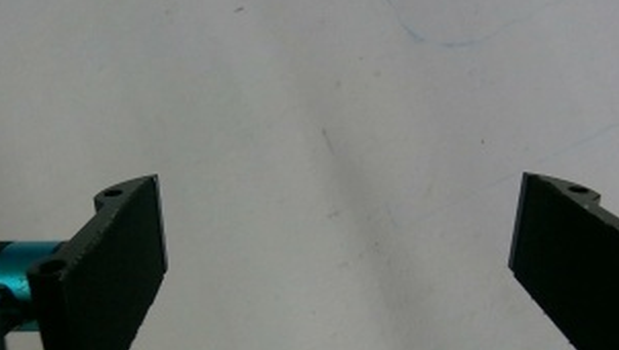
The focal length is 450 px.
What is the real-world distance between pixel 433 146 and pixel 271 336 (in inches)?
5.31

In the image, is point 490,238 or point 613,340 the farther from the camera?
point 490,238

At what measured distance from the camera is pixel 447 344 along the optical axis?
0.777ft

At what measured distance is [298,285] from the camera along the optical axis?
24.2 centimetres

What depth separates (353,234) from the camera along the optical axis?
0.791 feet

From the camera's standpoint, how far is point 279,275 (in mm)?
243

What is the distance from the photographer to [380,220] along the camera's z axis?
0.790ft

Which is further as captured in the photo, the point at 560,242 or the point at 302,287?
the point at 302,287

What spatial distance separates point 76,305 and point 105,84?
21.7 cm

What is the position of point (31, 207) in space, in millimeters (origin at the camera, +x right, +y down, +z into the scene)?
(-162, 19, 252)

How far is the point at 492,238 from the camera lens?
9.34 inches

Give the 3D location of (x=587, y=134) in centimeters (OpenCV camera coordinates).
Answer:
(14.4, -2.1, 23.6)

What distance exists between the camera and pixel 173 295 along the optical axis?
0.245 metres

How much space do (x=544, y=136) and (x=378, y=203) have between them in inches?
3.67

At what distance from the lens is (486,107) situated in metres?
0.240

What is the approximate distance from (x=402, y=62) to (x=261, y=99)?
0.079 meters

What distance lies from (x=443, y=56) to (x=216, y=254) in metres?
0.164

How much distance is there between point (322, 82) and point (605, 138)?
0.150 metres

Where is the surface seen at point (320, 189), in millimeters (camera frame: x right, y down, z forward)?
(6, 8, 243)

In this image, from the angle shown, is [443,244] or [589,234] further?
[443,244]

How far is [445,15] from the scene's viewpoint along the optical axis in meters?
0.242
